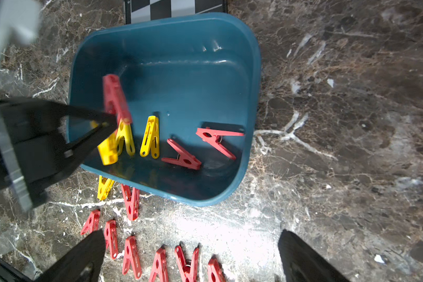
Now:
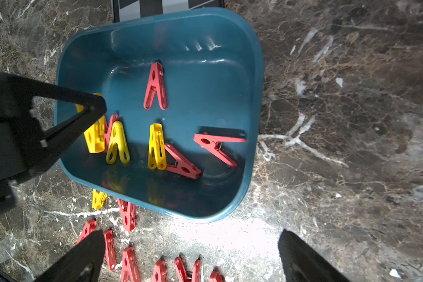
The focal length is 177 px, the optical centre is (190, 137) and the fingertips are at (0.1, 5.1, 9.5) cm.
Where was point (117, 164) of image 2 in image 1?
[123, 156]
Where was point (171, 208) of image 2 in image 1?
[173, 193]
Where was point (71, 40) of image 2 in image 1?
[84, 41]
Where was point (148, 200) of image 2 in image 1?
[152, 186]
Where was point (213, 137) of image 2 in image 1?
[215, 131]
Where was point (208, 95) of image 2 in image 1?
[210, 93]
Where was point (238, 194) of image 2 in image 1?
[233, 181]
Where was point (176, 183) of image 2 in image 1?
[178, 174]
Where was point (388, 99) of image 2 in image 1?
[373, 99]
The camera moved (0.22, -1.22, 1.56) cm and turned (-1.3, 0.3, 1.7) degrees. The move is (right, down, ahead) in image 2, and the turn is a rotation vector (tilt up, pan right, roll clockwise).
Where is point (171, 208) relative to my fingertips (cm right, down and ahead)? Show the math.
Match in image 1: (173, 193)
Lens distortion: small
Corrected for the turn = (173, 193) rotated by (1.3, -0.3, -1.7) degrees = (174, 189)
Shift in y = 189 − 208 = -19 px
Pixels from centre = 189 − 137 = 52 px
Depth = (focal length × move down − pixels from centre × move ahead) / shift = (177 × (-1.22) − 52 × 1.56) / (-19) = (-215.94 − 81.12) / (-19) = -297.06 / (-19) = 15.6 cm
Right of the camera ≈ -1.6 cm
Down from the camera ≈ 5.9 cm
Offset = (right, down, depth) − fingertips = (-1.6, 5.9, 15.6) − (0.1, 5.1, 9.5) = (-1.7, 0.8, 6.1) cm
Is that point where the fingertips would close? no
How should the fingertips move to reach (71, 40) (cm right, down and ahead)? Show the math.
Match in image 1: (84, 41)
Lens distortion: small
Corrected for the turn = (84, 41) rotated by (1.3, -0.3, -1.7) degrees = (78, 39)
Shift in x = 78 − 71 = 7 px, too small to triangulate
Depth by eye ≈ 20.6 cm
Right of the camera ≈ -13.9 cm
Down from the camera ≈ -10.5 cm
Offset = (right, down, depth) − fingertips = (-13.9, -10.5, 20.6) − (0.1, 5.1, 9.5) = (-14.0, -15.6, 11.1) cm
Is that point where the fingertips would close? no
